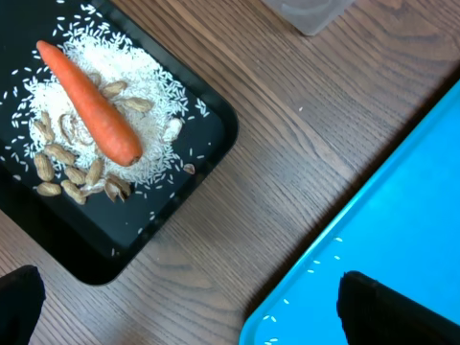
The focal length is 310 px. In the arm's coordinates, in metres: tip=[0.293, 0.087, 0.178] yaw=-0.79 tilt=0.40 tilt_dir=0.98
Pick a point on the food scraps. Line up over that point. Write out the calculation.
Food scraps: pixel (77, 172)
Where the gripper would land: (208, 199)
Error right in the image ~ -0.117 m
Error up in the image ~ 0.023 m
Image right, in the arm's axes = (cos(yaw), sin(yaw)) = (cos(-0.79), sin(-0.79)) = (0.704, -0.710)
Image up, in the arm's axes = (-sin(yaw), cos(yaw)) = (0.710, 0.704)
Move = error right * image right + error up * image up = -0.117 * (0.704, -0.710) + 0.023 * (0.710, 0.704) = (-0.066, 0.099) m
Goal = tip + move = (0.293, 0.087) + (-0.066, 0.099) = (0.227, 0.186) m
Length of the move = sqrt((-0.066)**2 + 0.099**2) = 0.119 m
Lined up already (within 0.02 m)? 0.119 >= 0.02, so no
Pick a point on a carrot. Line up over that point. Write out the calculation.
Carrot: pixel (90, 100)
Where the gripper would land: (208, 199)
Error right in the image ~ -0.092 m
Error up in the image ~ 0.082 m
Image right, in the arm's axes = (cos(yaw), sin(yaw)) = (cos(-0.79), sin(-0.79)) = (0.704, -0.710)
Image up, in the arm's axes = (-sin(yaw), cos(yaw)) = (0.710, 0.704)
Move = error right * image right + error up * image up = -0.092 * (0.704, -0.710) + 0.082 * (0.710, 0.704) = (-0.007, 0.123) m
Goal = tip + move = (0.293, 0.087) + (-0.007, 0.123) = (0.286, 0.210) m
Length of the move = sqrt((-0.007)**2 + 0.123**2) = 0.123 m
Lined up already (within 0.02 m)? 0.123 >= 0.02, so no
